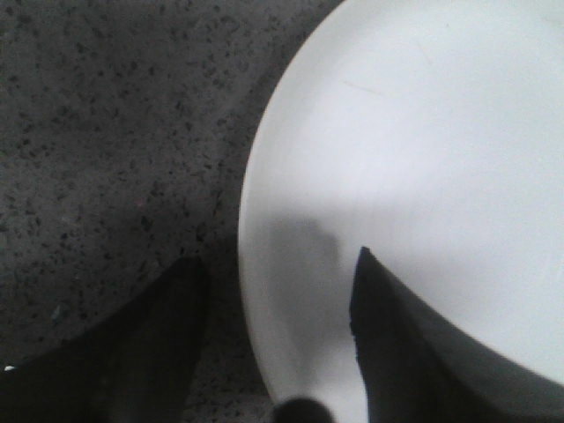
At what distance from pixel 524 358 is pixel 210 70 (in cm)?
15.5

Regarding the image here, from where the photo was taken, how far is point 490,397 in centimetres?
6.3

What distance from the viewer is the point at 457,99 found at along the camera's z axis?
6.28 inches

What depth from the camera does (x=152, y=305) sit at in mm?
91

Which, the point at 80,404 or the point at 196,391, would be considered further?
the point at 196,391

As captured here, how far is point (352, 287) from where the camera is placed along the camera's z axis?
137 mm

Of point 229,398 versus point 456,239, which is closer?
point 229,398

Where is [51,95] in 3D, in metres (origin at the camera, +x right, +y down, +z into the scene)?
(-0.067, -0.028, 0.126)

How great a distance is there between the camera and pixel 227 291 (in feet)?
0.45

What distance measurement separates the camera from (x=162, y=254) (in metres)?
0.13

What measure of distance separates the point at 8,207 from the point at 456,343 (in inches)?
4.64

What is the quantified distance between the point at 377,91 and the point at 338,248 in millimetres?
55

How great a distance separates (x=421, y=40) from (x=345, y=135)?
4.2 cm

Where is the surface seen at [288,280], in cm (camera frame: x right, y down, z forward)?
(0.2, 2.9, 13.9)

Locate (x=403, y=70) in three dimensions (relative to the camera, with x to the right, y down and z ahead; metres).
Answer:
(0.042, -0.042, 0.150)

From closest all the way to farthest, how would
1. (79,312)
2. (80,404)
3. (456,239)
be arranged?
(80,404) → (79,312) → (456,239)

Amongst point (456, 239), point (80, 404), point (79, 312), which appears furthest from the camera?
point (456, 239)

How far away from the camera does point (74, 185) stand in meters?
0.13

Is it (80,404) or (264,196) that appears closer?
(80,404)

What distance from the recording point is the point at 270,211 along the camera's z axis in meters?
0.13

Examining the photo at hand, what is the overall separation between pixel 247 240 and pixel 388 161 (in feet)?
0.19

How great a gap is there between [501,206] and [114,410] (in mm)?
149

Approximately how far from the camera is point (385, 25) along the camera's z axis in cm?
14.1
